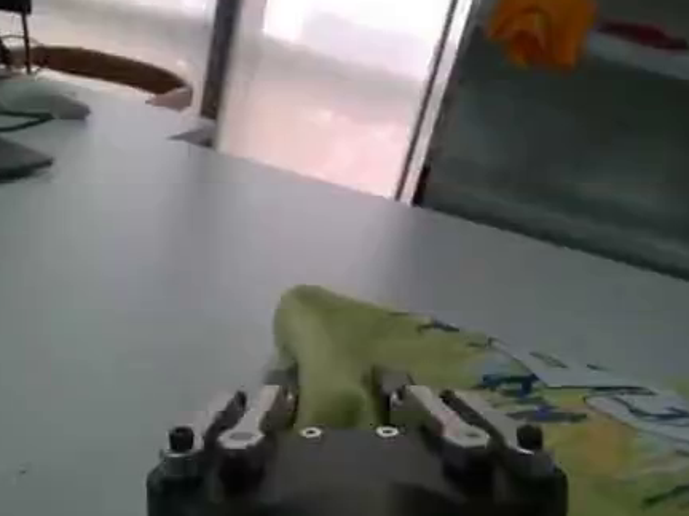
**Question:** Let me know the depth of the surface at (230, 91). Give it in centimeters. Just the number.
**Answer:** 173.5

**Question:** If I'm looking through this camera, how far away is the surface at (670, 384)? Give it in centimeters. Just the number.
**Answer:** 35.3

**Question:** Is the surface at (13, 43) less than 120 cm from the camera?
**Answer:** No.

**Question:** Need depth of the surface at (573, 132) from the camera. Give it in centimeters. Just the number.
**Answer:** 144.7

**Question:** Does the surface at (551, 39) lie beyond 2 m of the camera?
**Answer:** No.

